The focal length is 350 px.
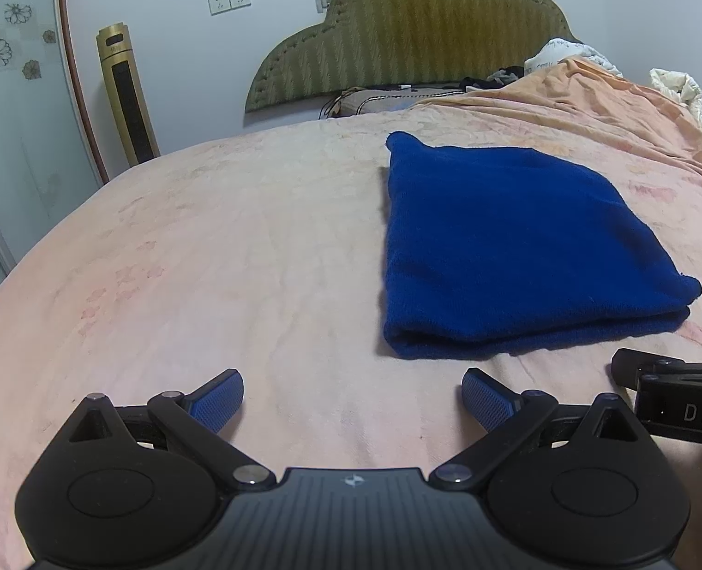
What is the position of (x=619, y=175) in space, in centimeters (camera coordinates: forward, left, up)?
(32.2, -34.5, 14.2)

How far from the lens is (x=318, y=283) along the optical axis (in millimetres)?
230

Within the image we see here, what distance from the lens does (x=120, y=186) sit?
0.550m

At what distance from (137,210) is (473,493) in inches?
19.76

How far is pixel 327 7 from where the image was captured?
3.774ft

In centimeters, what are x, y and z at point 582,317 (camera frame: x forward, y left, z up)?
(15.3, -12.5, -1.7)

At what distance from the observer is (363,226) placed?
11.08 inches

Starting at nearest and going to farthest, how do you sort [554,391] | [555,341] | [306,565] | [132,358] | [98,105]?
1. [306,565]
2. [554,391]
3. [555,341]
4. [132,358]
5. [98,105]

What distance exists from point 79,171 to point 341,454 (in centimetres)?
172.5

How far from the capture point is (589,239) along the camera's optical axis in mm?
195

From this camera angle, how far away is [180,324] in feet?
0.694

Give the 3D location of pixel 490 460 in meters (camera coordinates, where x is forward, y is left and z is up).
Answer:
(0.062, -0.030, -0.038)

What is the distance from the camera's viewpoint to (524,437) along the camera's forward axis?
0.068 meters

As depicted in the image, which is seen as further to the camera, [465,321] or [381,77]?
[381,77]

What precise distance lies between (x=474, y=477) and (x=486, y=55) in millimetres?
1917

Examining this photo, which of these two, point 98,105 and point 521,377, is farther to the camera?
point 98,105

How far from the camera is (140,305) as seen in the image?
233 millimetres

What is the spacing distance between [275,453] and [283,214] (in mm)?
236

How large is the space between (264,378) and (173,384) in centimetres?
5.6

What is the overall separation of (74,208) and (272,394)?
1526mm

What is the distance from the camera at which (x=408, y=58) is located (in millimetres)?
1330

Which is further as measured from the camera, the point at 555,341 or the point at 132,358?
the point at 132,358

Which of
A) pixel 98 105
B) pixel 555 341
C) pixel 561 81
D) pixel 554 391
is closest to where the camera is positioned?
pixel 554 391
